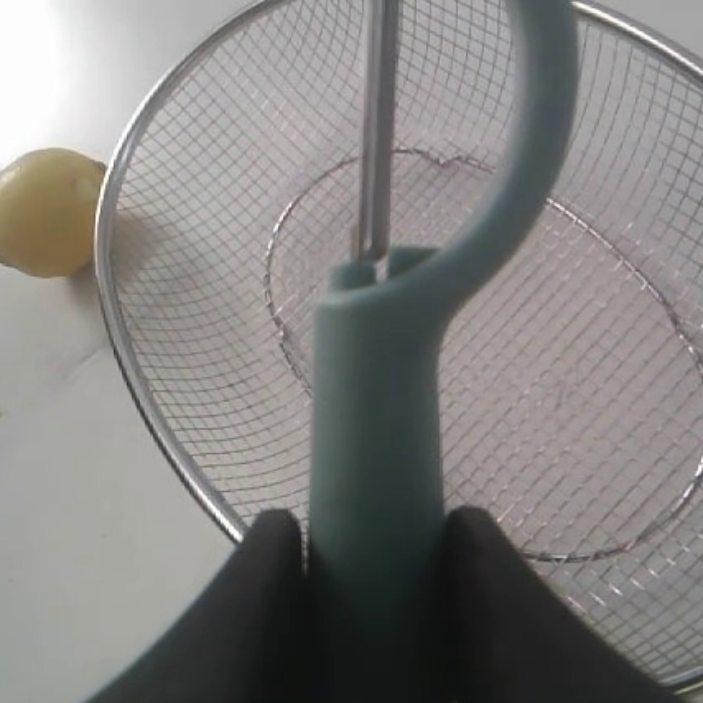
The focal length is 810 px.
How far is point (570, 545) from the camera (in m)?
0.286
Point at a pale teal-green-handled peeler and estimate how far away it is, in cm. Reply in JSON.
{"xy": [381, 377], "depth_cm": 10.8}
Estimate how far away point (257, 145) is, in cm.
38.6
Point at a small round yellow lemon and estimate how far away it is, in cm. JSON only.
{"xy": [41, 211], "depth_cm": 38.7}
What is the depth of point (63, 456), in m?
0.387
